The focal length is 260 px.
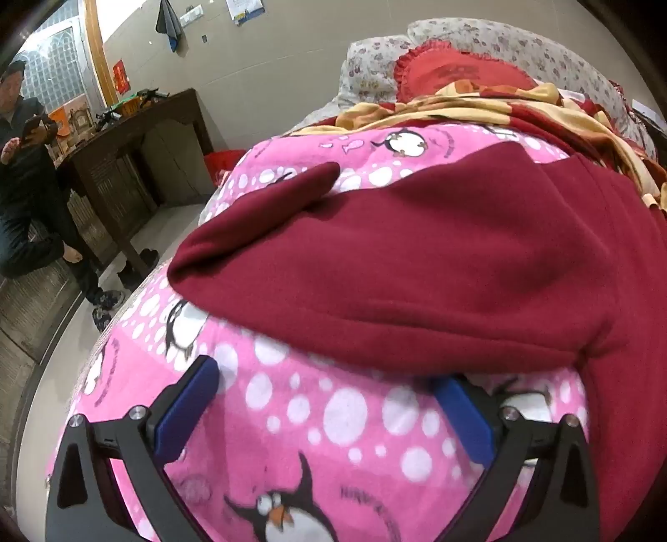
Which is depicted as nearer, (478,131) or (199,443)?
(199,443)

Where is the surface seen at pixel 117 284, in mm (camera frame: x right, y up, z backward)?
(-1180, 4, -1128)

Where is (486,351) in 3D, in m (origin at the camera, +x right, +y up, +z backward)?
(0.063, -0.026, -0.082)

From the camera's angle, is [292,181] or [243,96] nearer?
[292,181]

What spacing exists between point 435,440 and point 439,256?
86 millimetres

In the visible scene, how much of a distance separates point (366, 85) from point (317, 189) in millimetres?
714

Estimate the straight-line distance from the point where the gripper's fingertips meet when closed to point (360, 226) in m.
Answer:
0.075

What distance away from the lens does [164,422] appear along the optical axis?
62 millimetres

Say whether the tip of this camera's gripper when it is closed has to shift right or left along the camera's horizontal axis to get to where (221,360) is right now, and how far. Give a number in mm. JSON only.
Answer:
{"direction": "left", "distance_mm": 47}

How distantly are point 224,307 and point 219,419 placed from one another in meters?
0.056

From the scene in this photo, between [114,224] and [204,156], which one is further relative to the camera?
[204,156]

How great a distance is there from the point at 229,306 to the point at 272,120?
1332 millimetres

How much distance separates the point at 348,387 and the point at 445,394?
4.1cm

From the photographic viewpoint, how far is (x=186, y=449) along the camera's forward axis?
0.287 feet

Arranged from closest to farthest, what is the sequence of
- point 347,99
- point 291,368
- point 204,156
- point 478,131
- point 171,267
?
point 291,368 → point 171,267 → point 478,131 → point 347,99 → point 204,156

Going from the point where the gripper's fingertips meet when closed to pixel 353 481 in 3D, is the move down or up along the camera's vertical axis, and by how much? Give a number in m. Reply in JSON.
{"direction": "down", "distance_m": 0.043}

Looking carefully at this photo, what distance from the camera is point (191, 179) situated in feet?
4.950

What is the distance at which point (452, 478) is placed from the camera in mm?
73

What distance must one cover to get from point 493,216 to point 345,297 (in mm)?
91

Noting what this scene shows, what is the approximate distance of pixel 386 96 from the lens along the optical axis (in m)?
0.598

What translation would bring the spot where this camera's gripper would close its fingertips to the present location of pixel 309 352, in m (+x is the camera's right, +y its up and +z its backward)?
(-0.005, 0.006, 0.023)

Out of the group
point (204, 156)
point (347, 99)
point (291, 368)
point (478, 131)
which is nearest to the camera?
point (291, 368)

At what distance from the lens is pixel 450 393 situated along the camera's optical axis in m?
0.086

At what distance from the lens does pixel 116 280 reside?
1.158 metres

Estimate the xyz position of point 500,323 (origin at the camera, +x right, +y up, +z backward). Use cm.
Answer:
(7.6, -1.6, -8.8)

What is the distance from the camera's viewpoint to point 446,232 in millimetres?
125

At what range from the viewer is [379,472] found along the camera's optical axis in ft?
0.262
